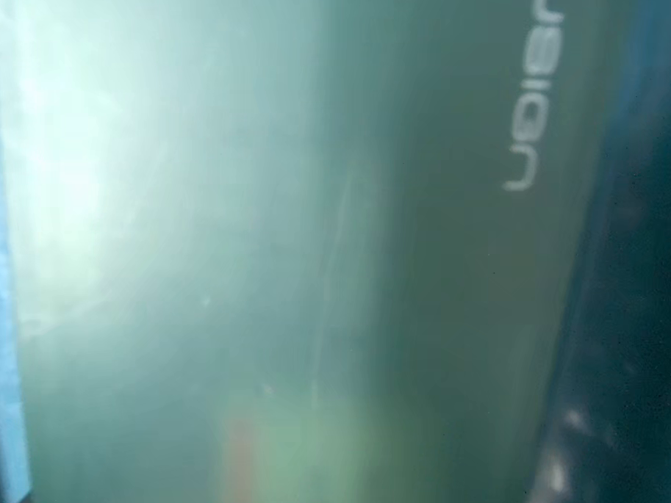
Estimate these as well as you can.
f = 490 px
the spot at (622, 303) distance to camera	9.9 centimetres
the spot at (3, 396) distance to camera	9.3 centimetres
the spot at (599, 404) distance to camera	10.7 centimetres
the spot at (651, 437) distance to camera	9.9 centimetres
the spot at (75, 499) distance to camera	6.3 centimetres
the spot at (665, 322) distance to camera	9.4 centimetres
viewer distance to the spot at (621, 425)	10.4 centimetres
